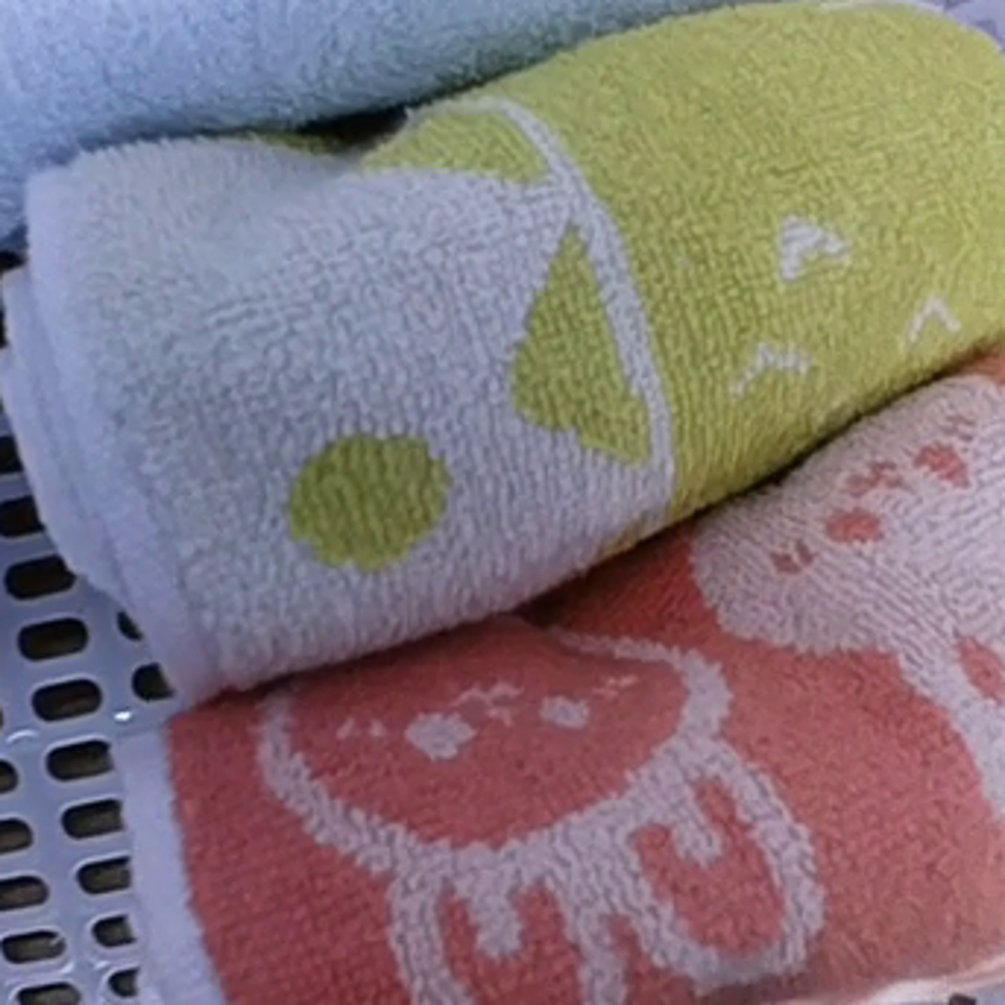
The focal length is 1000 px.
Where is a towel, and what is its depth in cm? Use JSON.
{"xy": [344, 402], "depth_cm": 9.3}
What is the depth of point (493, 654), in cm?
10.5
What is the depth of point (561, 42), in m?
0.114
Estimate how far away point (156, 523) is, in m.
0.092
